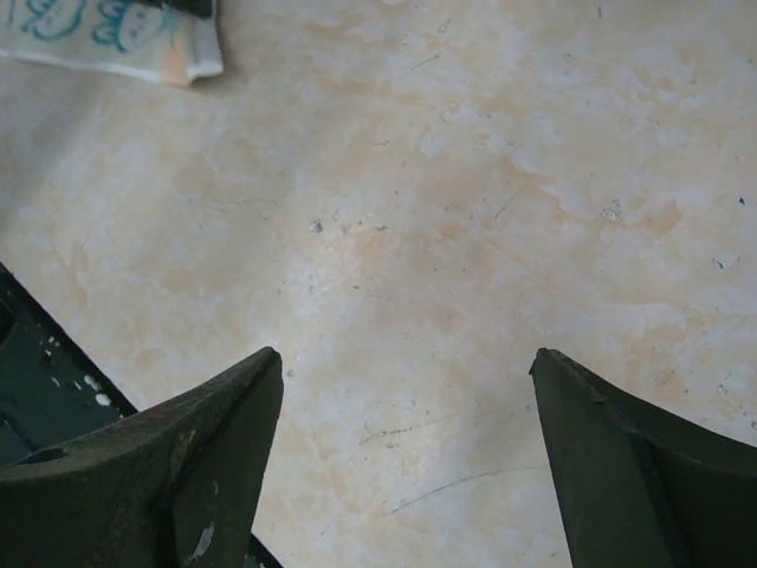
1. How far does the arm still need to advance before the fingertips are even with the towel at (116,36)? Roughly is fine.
0.31 meters
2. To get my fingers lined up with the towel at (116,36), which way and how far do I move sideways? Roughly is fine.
left by 0.23 meters
